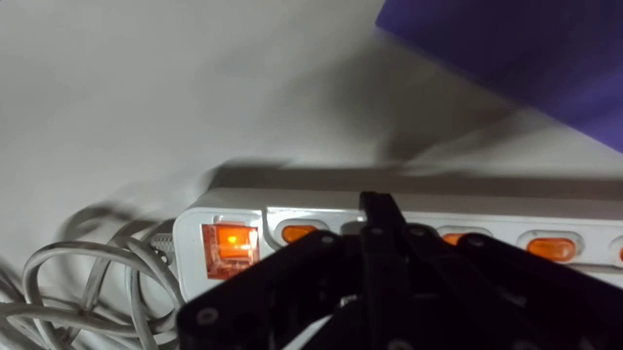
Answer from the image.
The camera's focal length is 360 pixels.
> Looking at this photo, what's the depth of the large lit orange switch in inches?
The depth is 8.0 in.
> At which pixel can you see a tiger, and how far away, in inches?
I can't spot any tiger.
